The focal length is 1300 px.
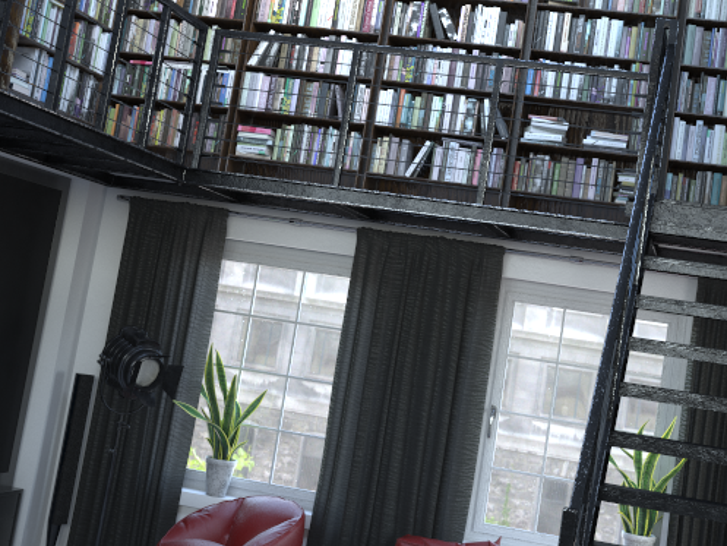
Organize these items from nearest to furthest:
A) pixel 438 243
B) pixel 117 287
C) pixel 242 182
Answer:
pixel 242 182
pixel 438 243
pixel 117 287

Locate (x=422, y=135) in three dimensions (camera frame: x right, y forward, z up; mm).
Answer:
(363, 8008, 854)

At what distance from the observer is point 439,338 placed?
7.91m

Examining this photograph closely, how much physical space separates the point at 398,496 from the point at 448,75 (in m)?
2.55

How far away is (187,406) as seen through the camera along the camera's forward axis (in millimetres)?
8101

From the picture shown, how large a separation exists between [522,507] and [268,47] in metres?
3.25

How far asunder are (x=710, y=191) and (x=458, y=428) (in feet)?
6.69

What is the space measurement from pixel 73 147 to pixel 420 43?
226 cm

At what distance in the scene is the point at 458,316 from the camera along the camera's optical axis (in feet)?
25.8

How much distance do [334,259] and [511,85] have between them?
162 centimetres

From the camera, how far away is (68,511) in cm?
836

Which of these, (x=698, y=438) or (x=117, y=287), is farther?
(x=117, y=287)

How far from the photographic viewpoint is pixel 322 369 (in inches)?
328

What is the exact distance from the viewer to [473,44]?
7822 millimetres

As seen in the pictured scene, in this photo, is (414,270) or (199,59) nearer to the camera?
(199,59)

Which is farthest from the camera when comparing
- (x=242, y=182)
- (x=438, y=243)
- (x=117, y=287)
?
(x=117, y=287)

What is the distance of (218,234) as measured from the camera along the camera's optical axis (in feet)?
27.3

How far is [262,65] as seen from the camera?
8175 millimetres

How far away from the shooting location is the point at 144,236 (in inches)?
332

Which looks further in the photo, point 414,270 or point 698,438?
point 414,270

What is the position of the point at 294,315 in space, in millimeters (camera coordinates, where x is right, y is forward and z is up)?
(-438, 8414, -267)

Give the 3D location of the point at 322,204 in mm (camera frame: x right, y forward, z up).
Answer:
(-258, 8218, 437)

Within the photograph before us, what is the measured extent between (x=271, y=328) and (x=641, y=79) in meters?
2.95
